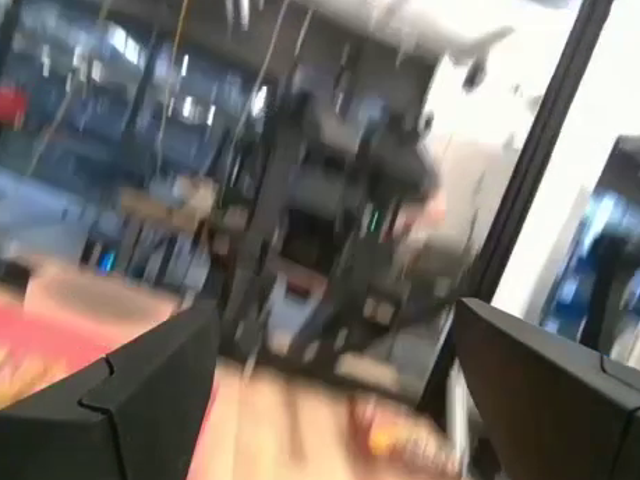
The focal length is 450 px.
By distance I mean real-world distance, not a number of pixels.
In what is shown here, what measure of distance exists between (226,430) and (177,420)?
1.549ft

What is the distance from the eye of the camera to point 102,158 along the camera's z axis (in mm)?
3864

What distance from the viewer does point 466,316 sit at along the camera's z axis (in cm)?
10.3

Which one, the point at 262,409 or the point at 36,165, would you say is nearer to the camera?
the point at 262,409

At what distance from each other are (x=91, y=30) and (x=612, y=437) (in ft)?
14.49

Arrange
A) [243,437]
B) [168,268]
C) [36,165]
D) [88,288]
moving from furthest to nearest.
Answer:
1. [36,165]
2. [168,268]
3. [88,288]
4. [243,437]

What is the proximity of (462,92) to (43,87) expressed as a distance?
347.9 cm

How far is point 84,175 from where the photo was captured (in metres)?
3.91

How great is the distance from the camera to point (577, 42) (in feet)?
2.11

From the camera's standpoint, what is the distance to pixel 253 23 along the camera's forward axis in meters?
3.50

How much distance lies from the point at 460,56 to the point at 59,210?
3.64 metres

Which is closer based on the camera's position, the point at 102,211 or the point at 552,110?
the point at 552,110

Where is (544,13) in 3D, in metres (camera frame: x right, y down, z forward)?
(1.556, -1.574, 3.175)

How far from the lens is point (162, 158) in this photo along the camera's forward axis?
3793 millimetres

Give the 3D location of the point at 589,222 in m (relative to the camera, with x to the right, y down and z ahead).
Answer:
(2.410, -0.157, 4.120)

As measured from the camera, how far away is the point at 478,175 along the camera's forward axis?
11.866ft

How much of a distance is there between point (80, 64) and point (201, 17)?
1.13 meters

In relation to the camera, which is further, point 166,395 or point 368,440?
point 368,440

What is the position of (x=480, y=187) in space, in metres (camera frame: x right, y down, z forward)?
(1.271, -0.416, 3.640)

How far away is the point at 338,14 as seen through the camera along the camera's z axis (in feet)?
11.25

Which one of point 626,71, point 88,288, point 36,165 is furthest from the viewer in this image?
point 36,165

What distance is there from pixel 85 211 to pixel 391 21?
3036 mm

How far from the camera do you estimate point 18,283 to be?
629 millimetres
